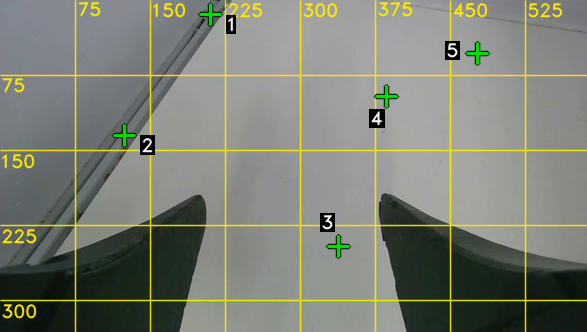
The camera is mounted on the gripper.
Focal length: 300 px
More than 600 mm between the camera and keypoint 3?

No.

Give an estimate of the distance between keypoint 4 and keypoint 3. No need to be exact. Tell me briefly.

I get 186 mm.

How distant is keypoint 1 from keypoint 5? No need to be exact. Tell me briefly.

Best guess: 375 mm.

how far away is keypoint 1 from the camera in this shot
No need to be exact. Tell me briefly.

Maybe 440 mm.

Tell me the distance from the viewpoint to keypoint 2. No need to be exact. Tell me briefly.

326 mm, roughly.

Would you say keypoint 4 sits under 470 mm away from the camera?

Yes.

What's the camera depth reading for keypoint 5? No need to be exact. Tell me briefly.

The camera is 381 mm from keypoint 5.

